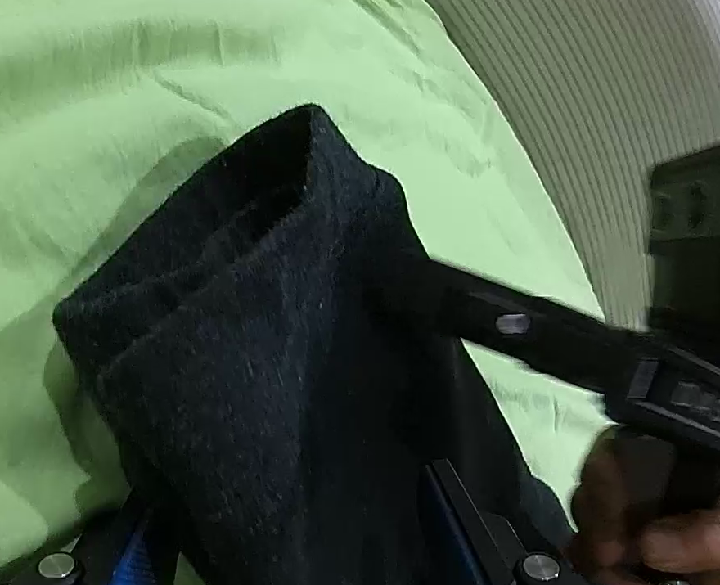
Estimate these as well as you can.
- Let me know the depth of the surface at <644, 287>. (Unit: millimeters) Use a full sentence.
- Relative to the camera, the surface at <644, 287> sits at a depth of 570 mm.
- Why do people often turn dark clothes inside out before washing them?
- It helps keep the outer side from fading and wearing.
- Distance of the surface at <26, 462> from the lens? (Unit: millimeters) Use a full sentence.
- From the lens, the surface at <26, 462> is about 76 mm away.
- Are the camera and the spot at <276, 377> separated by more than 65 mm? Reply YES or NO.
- YES.
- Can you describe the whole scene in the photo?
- A dark, fuzzy piece of fabric with an open end is draped over a light green cloth. Gripper jaws show along the bottom edge, and a hand at the right holds another black device that reaches toward the fabric. A finely striped surface fills the upper right corner.
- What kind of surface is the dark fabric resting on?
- It is resting on a light green, slightly wrinkled cloth surface.
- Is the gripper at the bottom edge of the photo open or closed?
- Open
